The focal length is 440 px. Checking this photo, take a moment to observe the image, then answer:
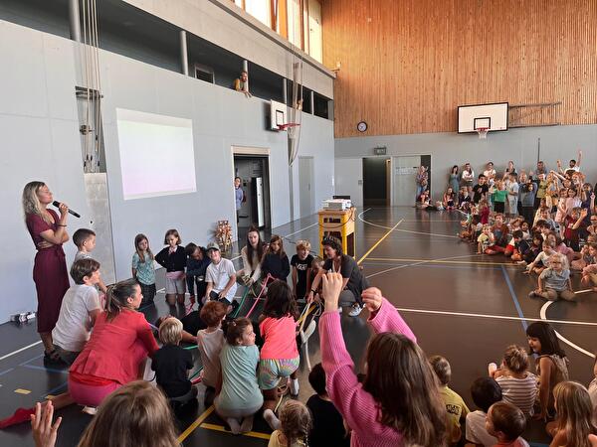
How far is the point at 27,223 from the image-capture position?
443 centimetres

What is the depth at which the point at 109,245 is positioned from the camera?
738 centimetres

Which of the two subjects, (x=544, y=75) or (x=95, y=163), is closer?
(x=95, y=163)

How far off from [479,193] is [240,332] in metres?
15.9

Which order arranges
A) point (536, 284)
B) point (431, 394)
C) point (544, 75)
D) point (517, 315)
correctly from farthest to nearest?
point (544, 75) → point (536, 284) → point (517, 315) → point (431, 394)

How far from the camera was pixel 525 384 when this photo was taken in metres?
3.11

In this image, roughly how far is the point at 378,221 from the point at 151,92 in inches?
342

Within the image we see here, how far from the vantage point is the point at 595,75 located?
53.2ft

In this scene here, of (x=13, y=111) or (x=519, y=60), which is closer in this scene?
(x=13, y=111)

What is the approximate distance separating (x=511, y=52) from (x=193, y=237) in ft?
48.1

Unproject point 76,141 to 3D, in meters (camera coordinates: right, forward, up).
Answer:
(-3.44, 6.75, 1.27)

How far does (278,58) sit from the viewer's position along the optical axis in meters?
13.9

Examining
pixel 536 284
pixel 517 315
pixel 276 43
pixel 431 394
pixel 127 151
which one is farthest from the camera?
pixel 276 43

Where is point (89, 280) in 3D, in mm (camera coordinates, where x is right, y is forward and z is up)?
(-1870, 3896, -511)

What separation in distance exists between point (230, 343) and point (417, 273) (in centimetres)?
507

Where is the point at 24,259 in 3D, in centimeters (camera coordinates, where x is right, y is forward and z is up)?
(-372, 593, -49)

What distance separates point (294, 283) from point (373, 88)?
1465cm

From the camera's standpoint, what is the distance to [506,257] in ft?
28.1

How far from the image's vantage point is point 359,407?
1.54 meters

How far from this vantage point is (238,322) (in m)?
3.19

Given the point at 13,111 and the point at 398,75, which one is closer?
the point at 13,111

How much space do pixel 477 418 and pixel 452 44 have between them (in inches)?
703

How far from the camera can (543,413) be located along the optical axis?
10.4 feet
